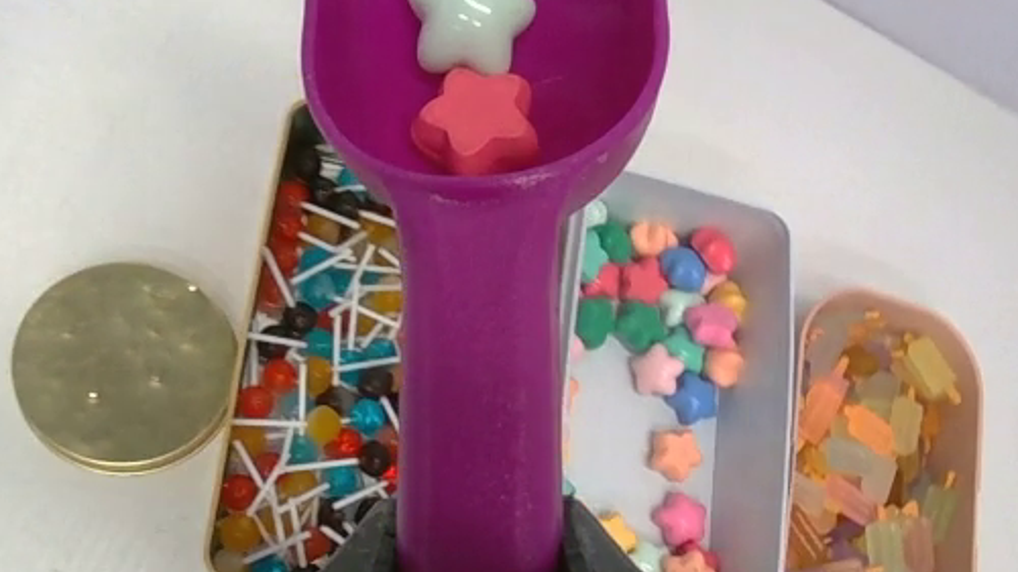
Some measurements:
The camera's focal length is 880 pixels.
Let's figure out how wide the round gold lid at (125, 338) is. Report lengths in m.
Close to 0.081 m.
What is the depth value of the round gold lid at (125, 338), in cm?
About 33.9 cm.
